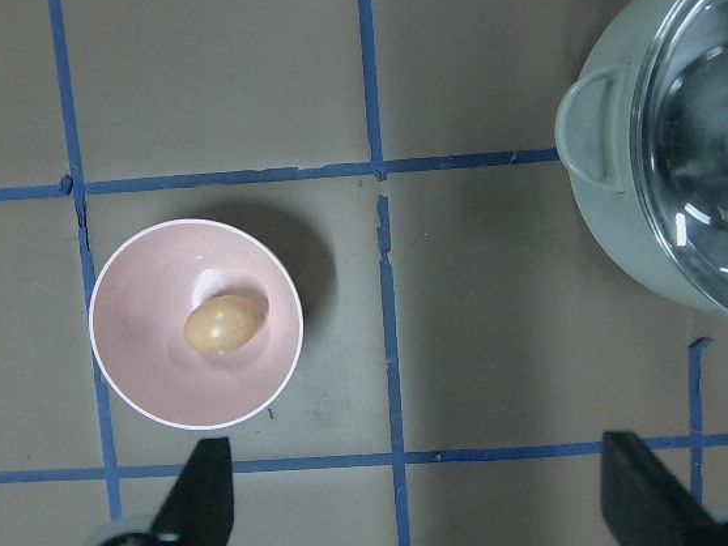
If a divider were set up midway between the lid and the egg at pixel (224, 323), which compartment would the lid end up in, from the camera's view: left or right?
Right

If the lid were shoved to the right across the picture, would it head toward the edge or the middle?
The edge

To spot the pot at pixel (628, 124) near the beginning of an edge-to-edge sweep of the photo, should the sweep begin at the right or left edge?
Right

